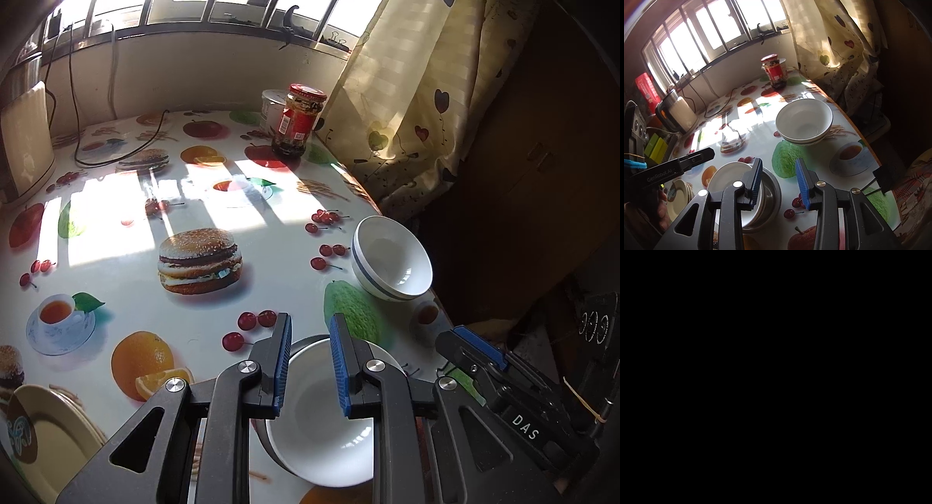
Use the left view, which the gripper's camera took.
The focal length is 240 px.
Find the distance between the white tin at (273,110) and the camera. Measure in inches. 15.2
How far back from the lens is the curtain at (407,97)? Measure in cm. 40.5
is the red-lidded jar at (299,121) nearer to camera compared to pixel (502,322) yep
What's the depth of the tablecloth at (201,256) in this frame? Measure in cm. 24.0
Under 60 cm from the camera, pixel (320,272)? yep
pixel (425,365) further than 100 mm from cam yep
